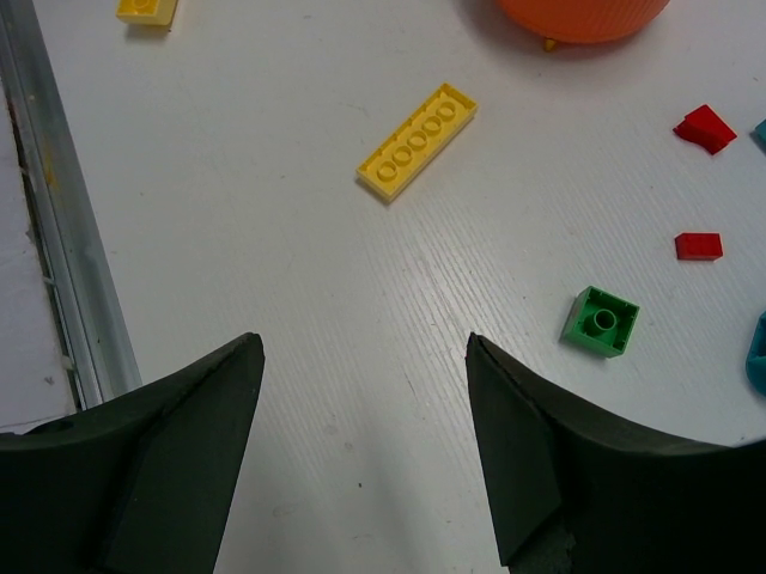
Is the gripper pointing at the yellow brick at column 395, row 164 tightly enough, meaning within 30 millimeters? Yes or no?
no

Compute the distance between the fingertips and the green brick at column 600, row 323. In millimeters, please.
196 millimeters

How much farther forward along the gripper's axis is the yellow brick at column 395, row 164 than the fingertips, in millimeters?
191 millimeters

